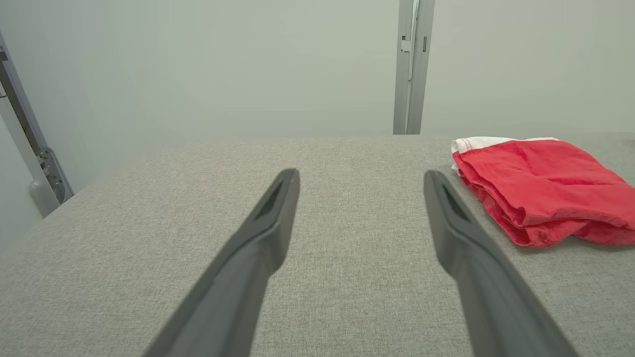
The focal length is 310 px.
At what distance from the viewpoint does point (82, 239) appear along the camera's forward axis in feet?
1.125

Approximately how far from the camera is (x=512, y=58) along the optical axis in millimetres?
717

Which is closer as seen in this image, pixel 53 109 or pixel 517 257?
pixel 517 257

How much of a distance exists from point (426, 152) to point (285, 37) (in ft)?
1.590

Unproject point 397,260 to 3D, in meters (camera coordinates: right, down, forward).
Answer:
(0.072, 0.072, 0.272)

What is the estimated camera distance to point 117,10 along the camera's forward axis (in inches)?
29.12

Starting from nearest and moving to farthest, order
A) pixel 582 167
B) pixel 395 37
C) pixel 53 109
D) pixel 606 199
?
pixel 606 199 < pixel 582 167 < pixel 395 37 < pixel 53 109

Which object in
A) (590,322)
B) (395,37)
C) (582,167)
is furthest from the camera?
(395,37)

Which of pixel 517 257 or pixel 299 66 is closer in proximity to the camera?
pixel 517 257

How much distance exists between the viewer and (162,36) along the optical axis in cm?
76.4

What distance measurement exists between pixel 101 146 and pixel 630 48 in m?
1.466

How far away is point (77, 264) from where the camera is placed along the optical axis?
309 millimetres

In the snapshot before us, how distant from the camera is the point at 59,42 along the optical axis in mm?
788

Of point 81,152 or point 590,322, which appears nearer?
point 590,322

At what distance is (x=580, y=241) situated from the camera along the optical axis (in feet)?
0.883

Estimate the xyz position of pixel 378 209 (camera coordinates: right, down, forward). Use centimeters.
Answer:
(6.7, 3.4, 33.2)

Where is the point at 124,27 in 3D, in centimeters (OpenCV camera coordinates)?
(-46.4, -36.4, 75.9)

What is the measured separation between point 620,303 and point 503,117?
694mm

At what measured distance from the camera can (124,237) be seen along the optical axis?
0.336 metres

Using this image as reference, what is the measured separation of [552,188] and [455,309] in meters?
0.158

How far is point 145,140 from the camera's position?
0.915 meters

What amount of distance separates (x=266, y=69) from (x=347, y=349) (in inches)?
27.84

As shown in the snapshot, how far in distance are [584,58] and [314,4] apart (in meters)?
0.698
